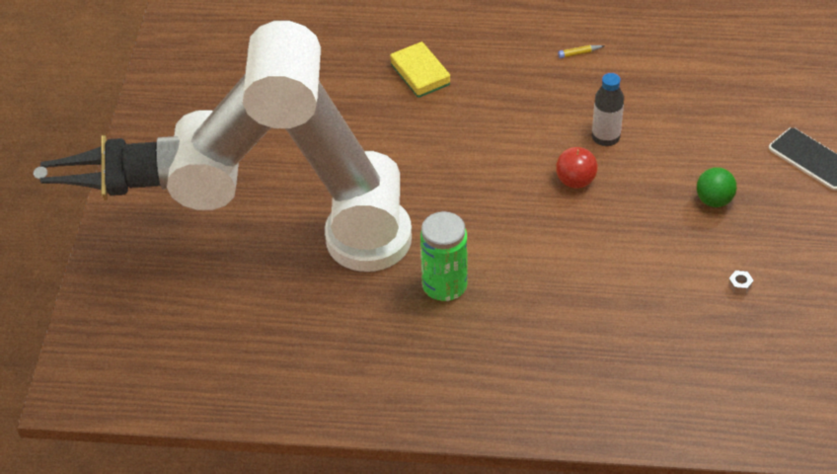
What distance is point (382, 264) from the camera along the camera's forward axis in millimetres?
2506

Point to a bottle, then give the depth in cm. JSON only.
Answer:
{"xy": [608, 112], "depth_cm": 262.4}

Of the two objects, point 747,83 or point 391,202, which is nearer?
point 391,202

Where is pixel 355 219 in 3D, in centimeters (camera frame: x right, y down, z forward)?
(-9.9, -2.7, 243.6)

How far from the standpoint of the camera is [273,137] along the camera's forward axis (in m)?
2.723

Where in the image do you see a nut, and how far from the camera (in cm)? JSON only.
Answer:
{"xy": [740, 277], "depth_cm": 247.9}

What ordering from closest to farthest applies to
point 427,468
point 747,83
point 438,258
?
point 438,258
point 747,83
point 427,468

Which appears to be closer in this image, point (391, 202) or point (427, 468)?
point (391, 202)

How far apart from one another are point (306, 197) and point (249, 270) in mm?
181

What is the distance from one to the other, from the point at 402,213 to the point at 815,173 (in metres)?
0.707

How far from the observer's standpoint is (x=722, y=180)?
8.338 ft

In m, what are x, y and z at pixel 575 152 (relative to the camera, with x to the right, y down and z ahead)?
(0.264, -0.141, 2.591)

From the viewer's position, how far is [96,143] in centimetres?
376.1

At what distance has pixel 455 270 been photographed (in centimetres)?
241.6

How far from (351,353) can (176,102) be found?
2.155 ft

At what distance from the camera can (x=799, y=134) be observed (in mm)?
2681

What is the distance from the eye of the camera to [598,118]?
2.647 meters

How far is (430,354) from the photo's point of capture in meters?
2.407

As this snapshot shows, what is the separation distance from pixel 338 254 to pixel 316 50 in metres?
0.376
